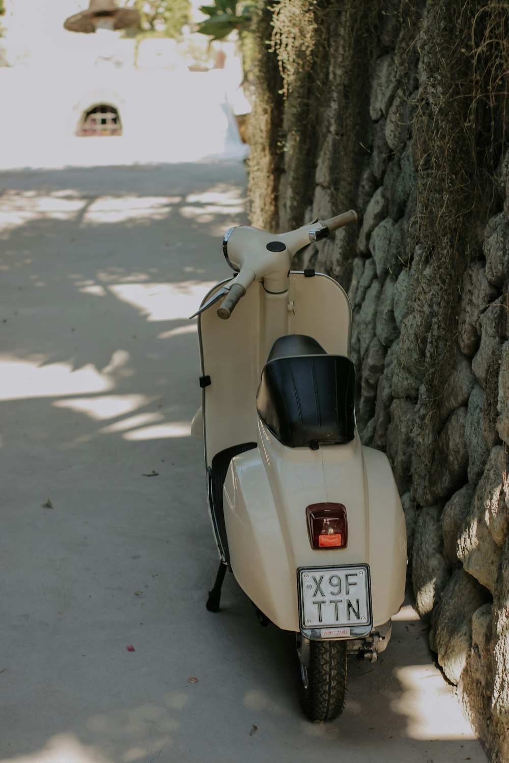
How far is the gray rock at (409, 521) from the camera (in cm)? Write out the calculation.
Edges: (402, 495), (410, 559)
Real size: about 23.7 cm
Apparent size = sqrt((410 - 402)^2 + (559 - 495)^2) = 64 px
Focal length: about 820 px
Distance from the camera = focal length * real size / apparent size = 820 * 23.7 / 64 = 303.7 cm
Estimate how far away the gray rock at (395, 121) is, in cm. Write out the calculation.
Edges: (398, 90), (392, 151)
Real size: about 25.4 cm
Apparent size = sqrt((398 - 392)^2 + (151 - 90)^2) = 61 px
Distance from the camera = focal length * real size / apparent size = 820 * 25.4 / 61 = 341.4 cm
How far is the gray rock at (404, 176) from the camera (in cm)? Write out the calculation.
Edges: (412, 143), (388, 212)
Real size: about 29.6 cm
Apparent size = sqrt((412 - 388)^2 + (212 - 143)^2) = 73 px
Distance from the camera = focal length * real size / apparent size = 820 * 29.6 / 73 = 332.5 cm
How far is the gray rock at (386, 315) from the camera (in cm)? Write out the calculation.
Edges: (388, 274), (388, 347)
Real size: about 30.9 cm
Apparent size = 347 - 274 = 73 px
Distance from the camera = focal length * real size / apparent size = 820 * 30.9 / 73 = 347.1 cm
